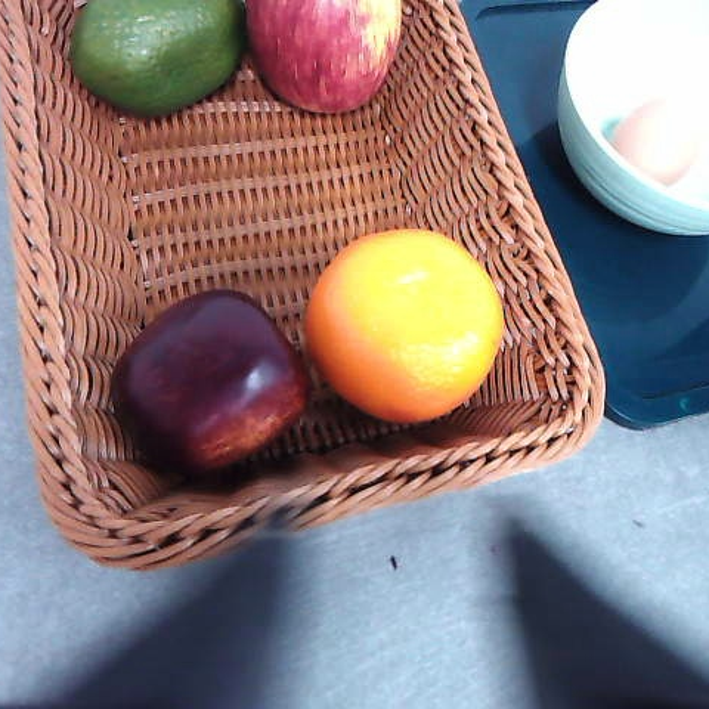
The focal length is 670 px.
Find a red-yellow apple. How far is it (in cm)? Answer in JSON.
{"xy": [325, 49], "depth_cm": 29.0}
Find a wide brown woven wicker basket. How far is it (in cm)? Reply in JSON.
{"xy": [74, 296], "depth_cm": 23.8}
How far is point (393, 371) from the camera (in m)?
0.24
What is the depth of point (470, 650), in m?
0.27
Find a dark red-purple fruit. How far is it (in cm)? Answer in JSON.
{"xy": [209, 378], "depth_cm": 21.9}
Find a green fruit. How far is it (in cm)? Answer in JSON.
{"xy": [157, 49], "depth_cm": 28.2}
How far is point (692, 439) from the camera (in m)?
0.32
